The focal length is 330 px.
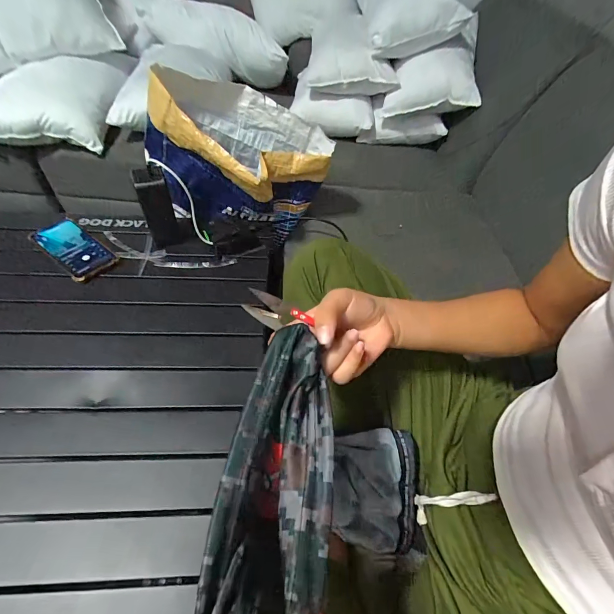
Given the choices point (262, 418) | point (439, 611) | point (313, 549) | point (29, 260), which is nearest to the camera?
point (313, 549)

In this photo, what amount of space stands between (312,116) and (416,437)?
2.966ft

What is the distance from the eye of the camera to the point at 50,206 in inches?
39.31

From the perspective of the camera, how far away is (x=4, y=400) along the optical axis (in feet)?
1.392

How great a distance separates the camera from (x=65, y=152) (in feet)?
2.841

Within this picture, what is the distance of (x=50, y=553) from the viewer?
1.080 ft

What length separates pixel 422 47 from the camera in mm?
872

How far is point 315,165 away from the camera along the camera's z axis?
0.640m

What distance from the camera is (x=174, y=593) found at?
0.324 meters

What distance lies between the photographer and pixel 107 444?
1.317 ft

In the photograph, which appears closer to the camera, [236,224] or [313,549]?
[313,549]

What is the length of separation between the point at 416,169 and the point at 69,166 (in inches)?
39.94

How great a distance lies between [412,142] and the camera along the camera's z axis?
3.422ft

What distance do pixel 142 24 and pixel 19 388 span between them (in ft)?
3.901

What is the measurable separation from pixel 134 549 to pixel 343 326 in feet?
1.036

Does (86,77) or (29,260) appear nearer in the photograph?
(29,260)

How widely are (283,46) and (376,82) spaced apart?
386 millimetres

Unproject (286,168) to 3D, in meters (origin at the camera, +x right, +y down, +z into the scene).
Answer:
(-0.038, -0.258, 0.621)

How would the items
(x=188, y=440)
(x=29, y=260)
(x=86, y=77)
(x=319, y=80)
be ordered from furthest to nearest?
(x=319, y=80)
(x=86, y=77)
(x=29, y=260)
(x=188, y=440)

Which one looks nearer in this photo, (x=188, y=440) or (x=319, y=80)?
(x=188, y=440)

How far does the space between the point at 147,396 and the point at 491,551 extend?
417 millimetres

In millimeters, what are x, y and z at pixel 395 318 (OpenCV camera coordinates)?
(87, 12, 327)

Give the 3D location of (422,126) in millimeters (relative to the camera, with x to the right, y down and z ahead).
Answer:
(345, -540, 995)
